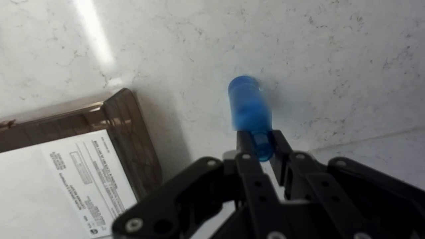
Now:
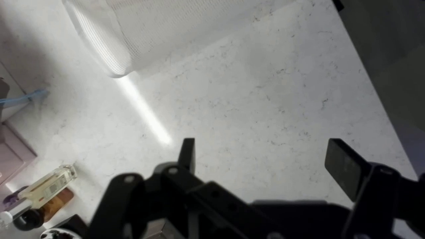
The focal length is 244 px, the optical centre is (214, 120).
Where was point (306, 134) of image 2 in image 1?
[360, 24]
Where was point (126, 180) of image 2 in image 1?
on the gripper
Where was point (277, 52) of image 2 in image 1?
out of view
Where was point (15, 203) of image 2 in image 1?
out of view
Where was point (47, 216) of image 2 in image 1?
out of view
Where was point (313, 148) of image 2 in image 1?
[358, 49]
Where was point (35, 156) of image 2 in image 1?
out of view
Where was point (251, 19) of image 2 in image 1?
out of view
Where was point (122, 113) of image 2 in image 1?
out of view
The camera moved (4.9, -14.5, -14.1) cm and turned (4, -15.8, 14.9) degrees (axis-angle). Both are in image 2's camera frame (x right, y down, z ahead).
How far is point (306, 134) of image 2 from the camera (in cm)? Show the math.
In image 1: (360, 24)
Lens distortion: small
With the camera's turn undone = (360, 24) rotated by (-4, 15.8, -14.9) degrees = (427, -26)
Shift in y = -26 - 134 = -160 px
Pixels from centre = -26 - 120 = -146 px
Depth = (focal length × move down - pixels from centre × move ahead) / shift = (244 × (-14.5) - (-146) × (-14.1)) / (-160) = (-3538 - 2058.6) / (-160) = -5596.6 / (-160) = 35.0 cm
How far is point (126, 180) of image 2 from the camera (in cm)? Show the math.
In image 1: it moves with the camera, so can't triangulate
Depth by eye ≈ 10.5 cm
